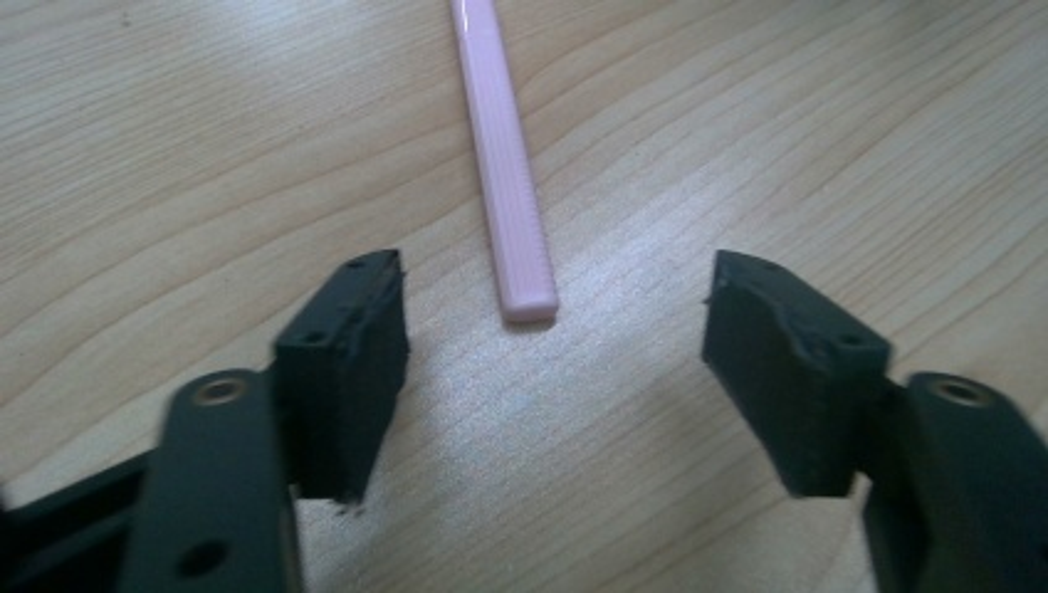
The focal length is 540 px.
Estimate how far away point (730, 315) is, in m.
0.090
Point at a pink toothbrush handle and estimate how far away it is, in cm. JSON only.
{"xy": [530, 300], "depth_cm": 11.6}
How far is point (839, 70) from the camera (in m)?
0.160
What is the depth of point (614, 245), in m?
0.130
